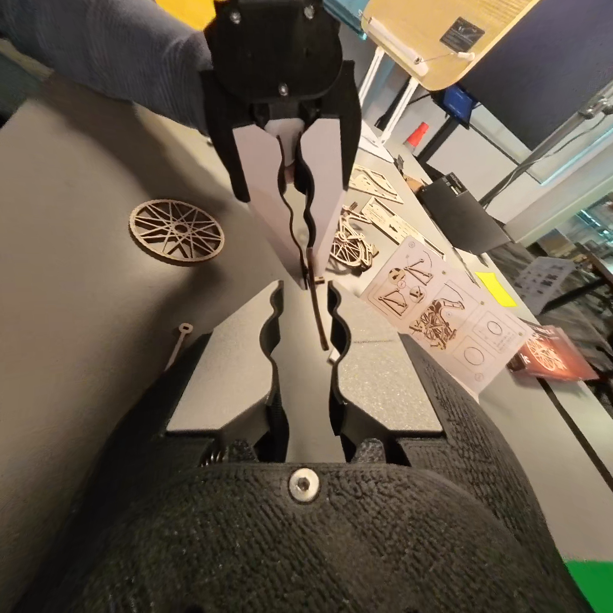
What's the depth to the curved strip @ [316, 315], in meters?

About 0.167 m.

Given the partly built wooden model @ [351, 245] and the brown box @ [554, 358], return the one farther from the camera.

The brown box.

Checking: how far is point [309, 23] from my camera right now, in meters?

About 0.141 m.

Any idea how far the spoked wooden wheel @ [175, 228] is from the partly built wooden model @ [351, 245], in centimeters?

About 18.3 cm.

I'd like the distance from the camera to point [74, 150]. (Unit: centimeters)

About 19.8 cm.

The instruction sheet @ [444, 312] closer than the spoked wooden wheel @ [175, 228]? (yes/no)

No.

